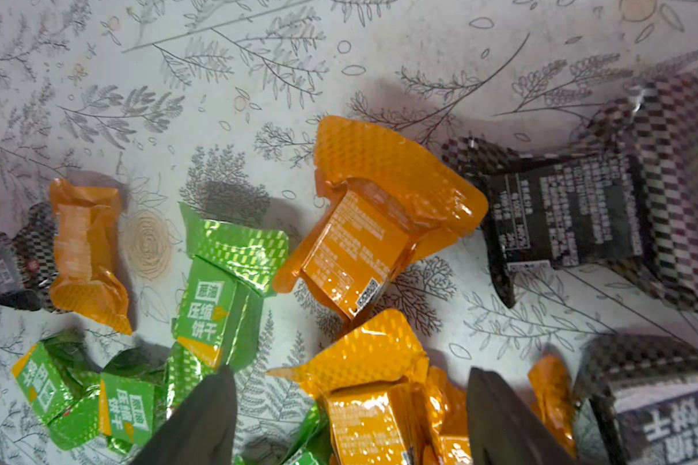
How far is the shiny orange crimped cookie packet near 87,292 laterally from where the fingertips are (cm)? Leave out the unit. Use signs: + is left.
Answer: +15.6
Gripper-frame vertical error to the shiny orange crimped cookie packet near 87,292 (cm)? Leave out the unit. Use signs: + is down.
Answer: +7.2
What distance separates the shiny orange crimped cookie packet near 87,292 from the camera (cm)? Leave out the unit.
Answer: 23.1
